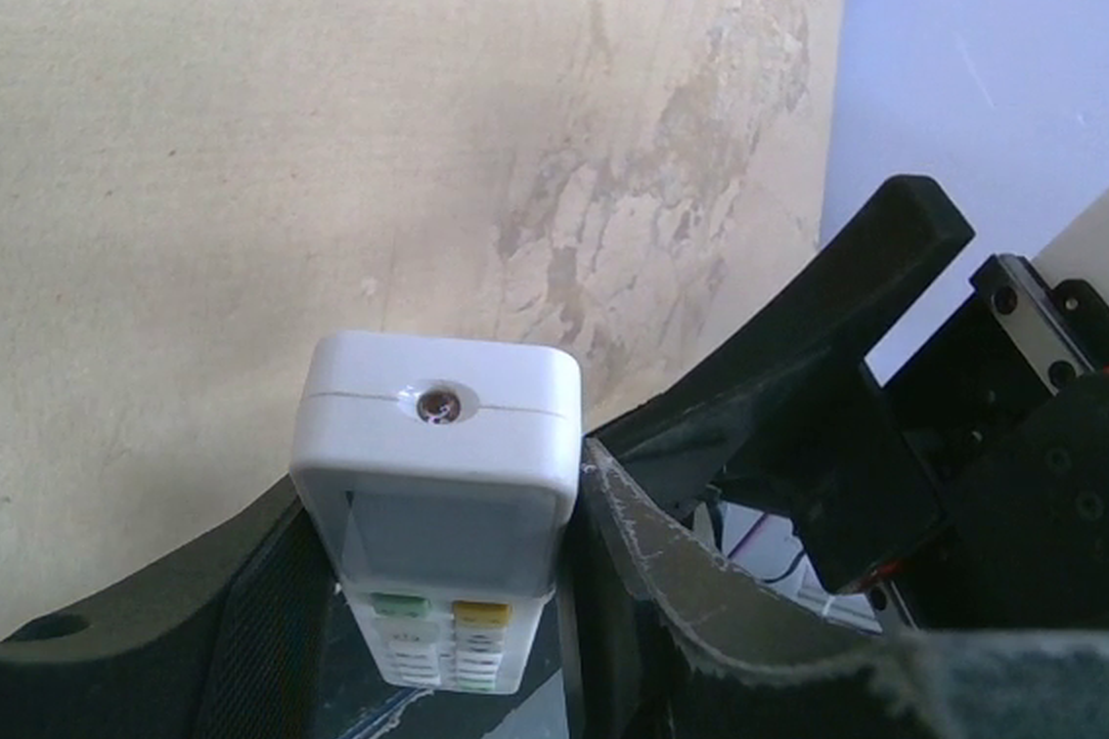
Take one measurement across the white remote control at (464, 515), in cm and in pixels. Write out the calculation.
Actual span ≈ 3.3 cm
Endpoints: (304, 501), (564, 524)
Span in the image = √((564 - 304)² + (524 - 501)²) = 261 px
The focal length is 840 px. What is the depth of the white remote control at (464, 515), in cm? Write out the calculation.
Distance = focal length × actual span / span in the image = 840 × 3.3 / 261 = 10.6 cm
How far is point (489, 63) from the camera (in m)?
0.31
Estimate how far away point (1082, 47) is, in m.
0.61
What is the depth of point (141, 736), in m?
0.06
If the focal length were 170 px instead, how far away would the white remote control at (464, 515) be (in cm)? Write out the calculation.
Distance = focal length × actual span / span in the image = 170 × 3.3 / 261 = 2.1 cm
